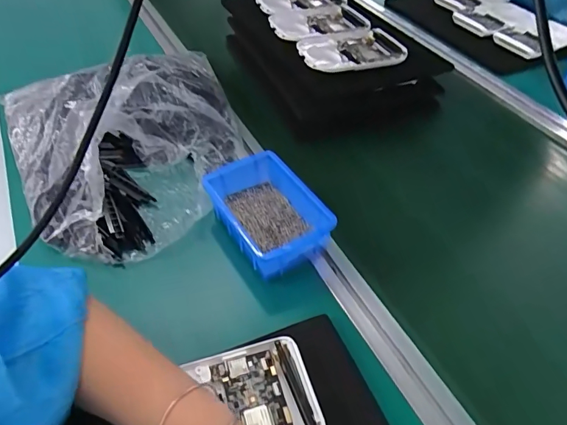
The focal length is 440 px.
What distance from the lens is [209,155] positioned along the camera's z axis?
57.3 centimetres

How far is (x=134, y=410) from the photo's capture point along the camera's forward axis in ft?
0.995

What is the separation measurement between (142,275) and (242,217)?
128 mm

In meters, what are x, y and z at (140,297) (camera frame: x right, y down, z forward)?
(-0.155, 0.092, 0.466)

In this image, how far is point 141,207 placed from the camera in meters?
0.542

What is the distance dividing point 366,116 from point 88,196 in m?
0.413

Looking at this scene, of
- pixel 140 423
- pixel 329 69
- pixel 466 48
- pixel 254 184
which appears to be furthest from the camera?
pixel 466 48

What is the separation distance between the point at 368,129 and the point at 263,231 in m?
0.287

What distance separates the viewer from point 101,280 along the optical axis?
476 mm

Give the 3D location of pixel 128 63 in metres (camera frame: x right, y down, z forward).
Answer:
(-0.224, -0.215, 0.624)

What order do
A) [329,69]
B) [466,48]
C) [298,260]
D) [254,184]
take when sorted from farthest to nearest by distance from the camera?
[466,48]
[329,69]
[254,184]
[298,260]

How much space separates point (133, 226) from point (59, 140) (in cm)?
15.3

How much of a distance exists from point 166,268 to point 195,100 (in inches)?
9.41

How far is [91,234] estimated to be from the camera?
48.5cm

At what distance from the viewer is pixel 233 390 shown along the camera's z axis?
0.377 m

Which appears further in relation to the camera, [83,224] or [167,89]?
[167,89]

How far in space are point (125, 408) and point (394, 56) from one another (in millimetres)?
577

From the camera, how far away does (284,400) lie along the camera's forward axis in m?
0.371

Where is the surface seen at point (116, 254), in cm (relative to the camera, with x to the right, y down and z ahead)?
(-18.9, 4.7, 48.6)

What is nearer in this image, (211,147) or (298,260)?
(298,260)

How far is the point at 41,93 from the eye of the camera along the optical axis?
62.0 centimetres

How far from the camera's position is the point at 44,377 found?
0.956ft

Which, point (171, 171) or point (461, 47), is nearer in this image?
point (171, 171)
